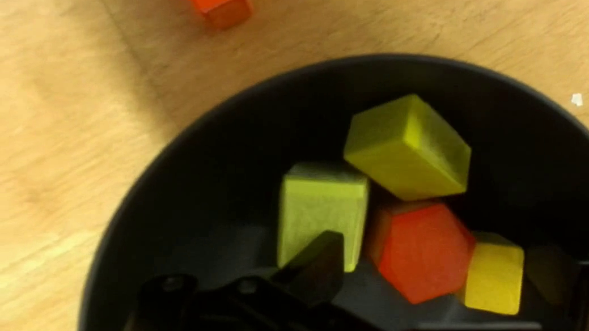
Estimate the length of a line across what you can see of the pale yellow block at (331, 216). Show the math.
True size ≈ 3.0 cm
Edge pixels: (279, 212), (366, 219)
Size in the image = √((366 - 279)² + (219 - 212)²) = 87 px
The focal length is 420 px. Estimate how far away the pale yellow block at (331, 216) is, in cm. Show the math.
Distance = focal length · true size / size in the image = 420 · 3.0 / 87 = 14.5 cm
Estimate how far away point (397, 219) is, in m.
0.146
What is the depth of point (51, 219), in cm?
16.3
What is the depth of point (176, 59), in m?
0.157
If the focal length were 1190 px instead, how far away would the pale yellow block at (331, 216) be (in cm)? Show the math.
Distance = focal length · true size / size in the image = 1190 · 3.0 / 87 = 41.0 cm
